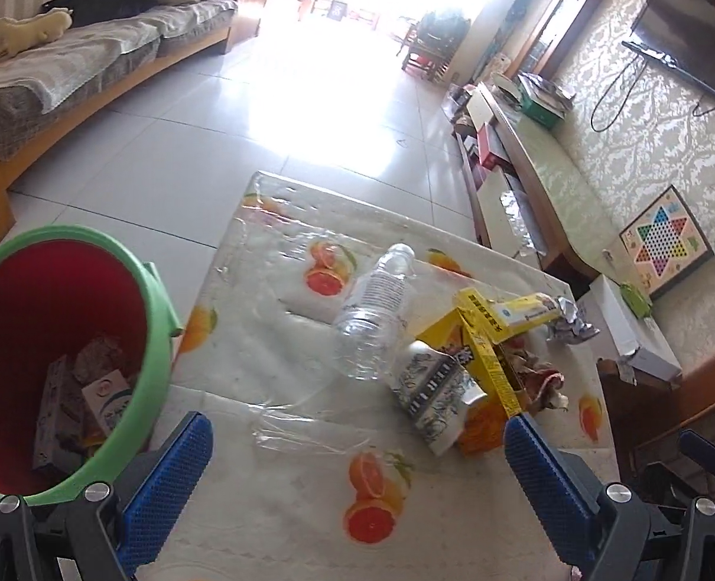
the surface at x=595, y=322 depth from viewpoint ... 29.6 inches
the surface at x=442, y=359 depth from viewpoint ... 11.6 inches
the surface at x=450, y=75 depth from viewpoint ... 111.4 inches
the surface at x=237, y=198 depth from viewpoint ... 41.7 inches
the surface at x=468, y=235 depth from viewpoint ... 54.8 inches
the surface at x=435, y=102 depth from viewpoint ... 96.9 inches
